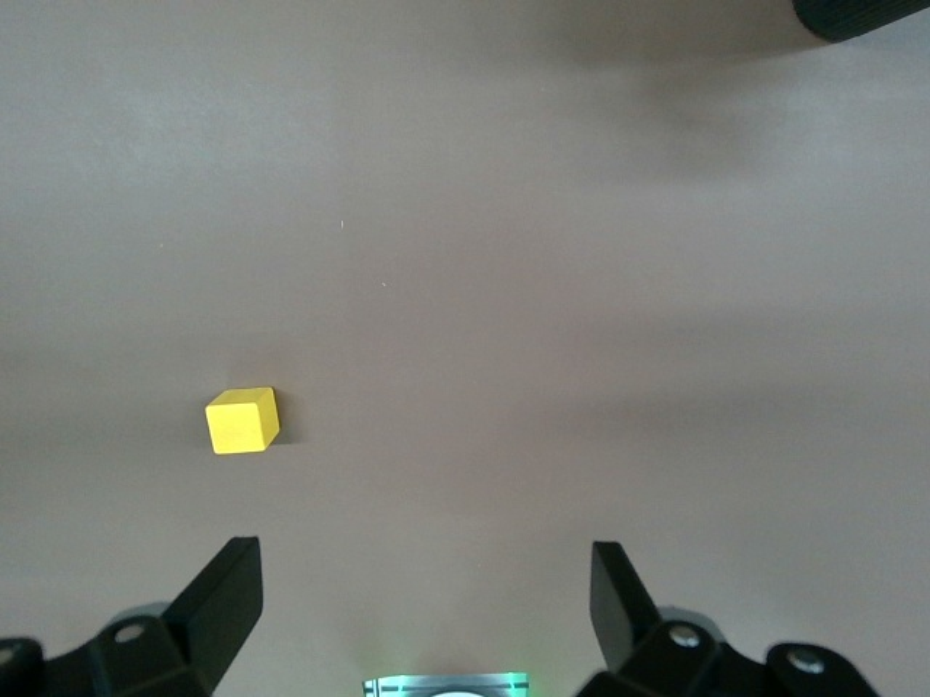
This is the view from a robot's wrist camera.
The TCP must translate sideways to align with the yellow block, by one hundred ninety-three millimetres to the left.
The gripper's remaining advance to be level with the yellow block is three hundred fifty millimetres.
